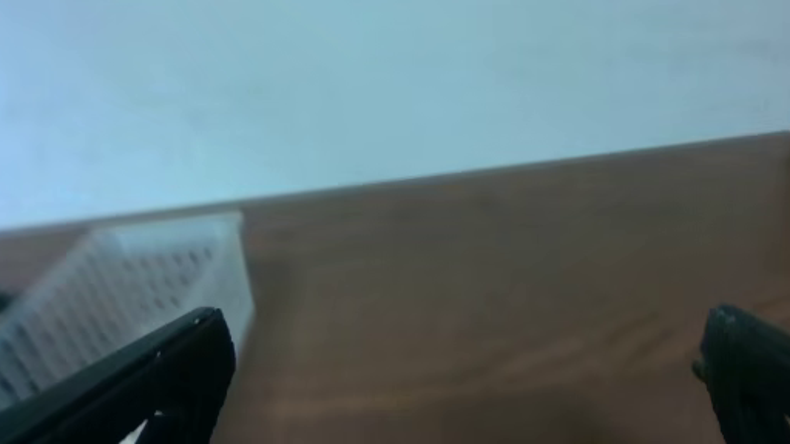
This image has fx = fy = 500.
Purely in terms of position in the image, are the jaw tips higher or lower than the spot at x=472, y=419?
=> higher
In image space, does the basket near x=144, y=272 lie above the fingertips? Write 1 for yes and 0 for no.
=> 1
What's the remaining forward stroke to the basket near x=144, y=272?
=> about 26.6 cm
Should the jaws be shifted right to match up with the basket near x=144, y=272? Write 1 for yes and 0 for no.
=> 0
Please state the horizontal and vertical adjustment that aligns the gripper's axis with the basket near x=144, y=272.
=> 26.3 cm to the left; 18.3 cm down
